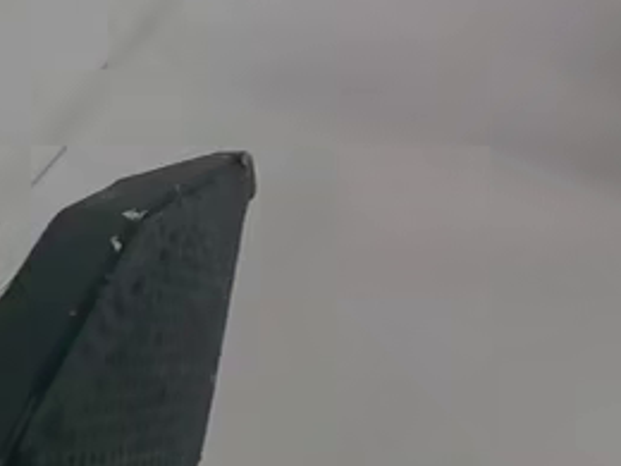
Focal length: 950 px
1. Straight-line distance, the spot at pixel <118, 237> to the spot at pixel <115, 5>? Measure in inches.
9.9 inches
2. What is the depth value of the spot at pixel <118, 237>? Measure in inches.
3.0 inches
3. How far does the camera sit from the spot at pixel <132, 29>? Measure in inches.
11.9 inches
